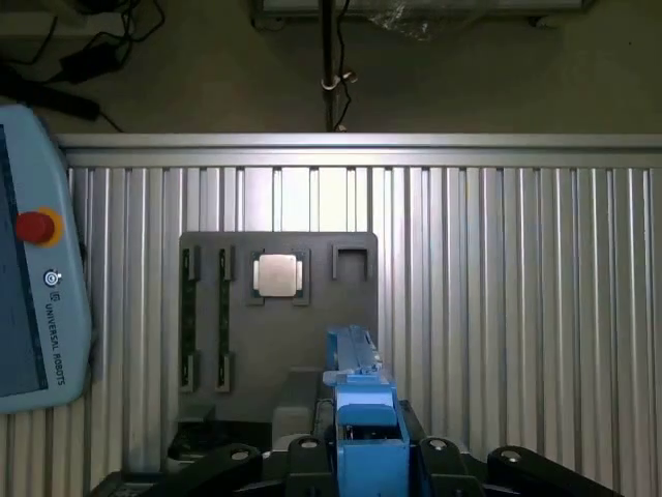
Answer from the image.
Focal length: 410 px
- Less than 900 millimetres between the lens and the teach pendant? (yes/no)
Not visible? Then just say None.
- yes
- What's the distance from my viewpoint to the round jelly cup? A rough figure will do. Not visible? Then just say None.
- None
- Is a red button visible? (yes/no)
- yes
